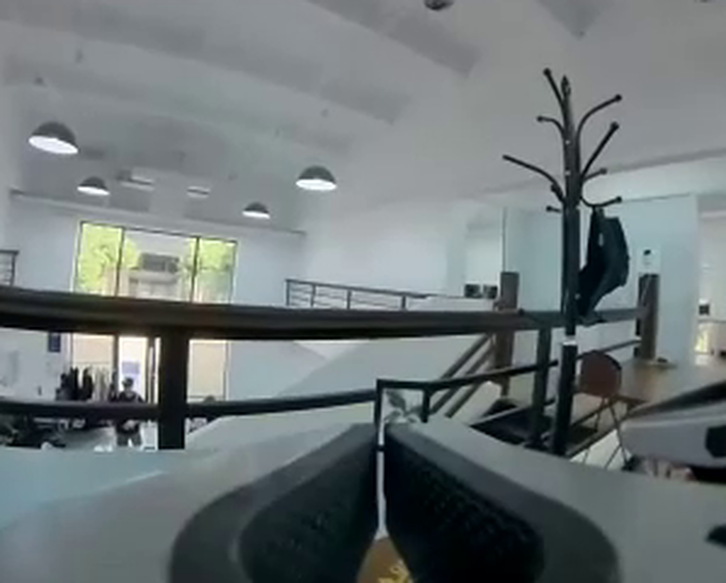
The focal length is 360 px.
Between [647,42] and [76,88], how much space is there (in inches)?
252.33

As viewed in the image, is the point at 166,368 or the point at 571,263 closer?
the point at 166,368

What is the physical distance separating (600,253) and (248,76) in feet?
13.97

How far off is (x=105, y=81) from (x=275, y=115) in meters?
2.34

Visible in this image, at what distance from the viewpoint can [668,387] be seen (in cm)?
117.5

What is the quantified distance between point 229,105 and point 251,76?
847 millimetres

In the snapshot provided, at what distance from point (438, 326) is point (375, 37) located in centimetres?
345.2

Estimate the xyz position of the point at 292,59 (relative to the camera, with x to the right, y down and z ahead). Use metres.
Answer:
(-0.828, -2.629, 3.628)

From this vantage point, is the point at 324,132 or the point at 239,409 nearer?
the point at 239,409

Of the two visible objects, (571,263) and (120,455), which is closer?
(120,455)

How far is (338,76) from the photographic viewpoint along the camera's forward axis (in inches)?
153.92

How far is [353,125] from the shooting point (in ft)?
15.99

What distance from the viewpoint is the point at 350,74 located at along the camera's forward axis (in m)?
3.85

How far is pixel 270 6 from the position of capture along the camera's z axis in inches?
110.06

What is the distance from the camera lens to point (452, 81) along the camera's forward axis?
391.0cm

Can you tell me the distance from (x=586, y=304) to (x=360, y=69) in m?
3.95

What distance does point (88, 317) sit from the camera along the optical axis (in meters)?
0.62

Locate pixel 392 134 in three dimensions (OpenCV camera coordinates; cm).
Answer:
(40.6, -218.8, 479.2)

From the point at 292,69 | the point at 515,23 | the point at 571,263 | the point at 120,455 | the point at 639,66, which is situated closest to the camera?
the point at 120,455

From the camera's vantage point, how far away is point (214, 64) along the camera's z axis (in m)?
3.51

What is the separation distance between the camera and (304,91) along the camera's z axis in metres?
4.05

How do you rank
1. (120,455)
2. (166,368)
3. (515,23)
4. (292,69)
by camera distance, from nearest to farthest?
(120,455)
(166,368)
(515,23)
(292,69)

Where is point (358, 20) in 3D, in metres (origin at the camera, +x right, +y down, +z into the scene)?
(-0.060, -2.564, 2.907)
